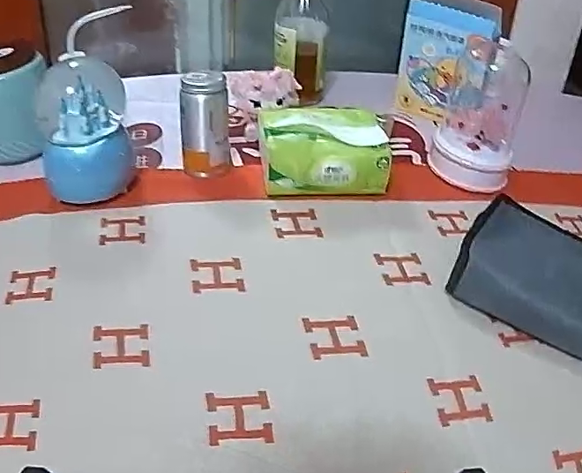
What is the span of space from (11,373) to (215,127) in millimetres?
331

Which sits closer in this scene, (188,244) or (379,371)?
(379,371)

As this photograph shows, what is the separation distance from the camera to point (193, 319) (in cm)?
44.4

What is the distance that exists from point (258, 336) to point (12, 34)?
2.156 ft

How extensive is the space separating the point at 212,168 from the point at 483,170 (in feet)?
1.03

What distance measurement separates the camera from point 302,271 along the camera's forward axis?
499 mm

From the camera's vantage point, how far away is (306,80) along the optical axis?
73.8cm

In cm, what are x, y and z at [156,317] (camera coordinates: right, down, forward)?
(-11.3, 6.6, 44.2)

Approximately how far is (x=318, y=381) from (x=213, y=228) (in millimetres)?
202

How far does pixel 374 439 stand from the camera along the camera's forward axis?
370 millimetres

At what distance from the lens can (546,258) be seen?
534mm

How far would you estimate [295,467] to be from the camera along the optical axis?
0.35 meters

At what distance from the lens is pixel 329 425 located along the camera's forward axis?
37.6 centimetres

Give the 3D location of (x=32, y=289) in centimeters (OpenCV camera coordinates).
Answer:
(-23.6, 4.3, 45.7)

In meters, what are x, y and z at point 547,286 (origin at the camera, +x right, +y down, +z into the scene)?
(0.254, 0.041, 0.496)

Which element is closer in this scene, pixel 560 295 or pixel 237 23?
pixel 560 295

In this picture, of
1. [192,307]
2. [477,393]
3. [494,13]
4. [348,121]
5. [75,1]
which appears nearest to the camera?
[477,393]

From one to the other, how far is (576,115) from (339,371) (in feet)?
2.49

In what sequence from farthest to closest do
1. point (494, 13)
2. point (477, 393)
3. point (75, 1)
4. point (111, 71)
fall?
1. point (75, 1)
2. point (494, 13)
3. point (111, 71)
4. point (477, 393)

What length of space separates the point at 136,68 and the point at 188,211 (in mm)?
452

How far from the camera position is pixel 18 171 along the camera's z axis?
60.6cm

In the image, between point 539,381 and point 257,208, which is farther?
point 257,208

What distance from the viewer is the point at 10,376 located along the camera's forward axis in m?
0.38
